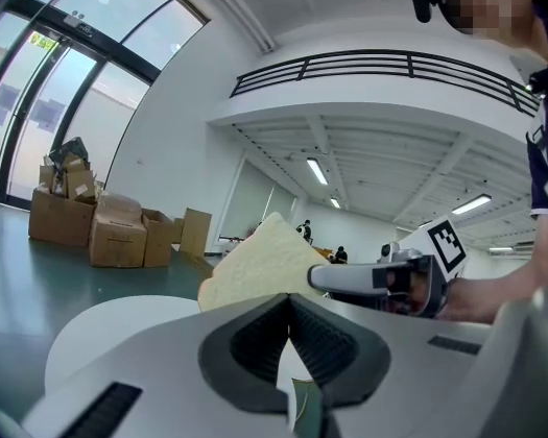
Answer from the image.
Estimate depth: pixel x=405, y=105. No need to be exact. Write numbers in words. Ninety-nine centimetres
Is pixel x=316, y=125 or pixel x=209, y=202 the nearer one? Pixel x=316, y=125
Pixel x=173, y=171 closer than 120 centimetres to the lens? No
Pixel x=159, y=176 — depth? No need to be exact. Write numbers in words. Two hundred twenty-one centimetres
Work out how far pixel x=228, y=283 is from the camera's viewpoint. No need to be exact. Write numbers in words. Sixteen centimetres
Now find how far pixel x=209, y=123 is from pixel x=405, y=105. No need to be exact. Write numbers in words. Three hundred two centimetres
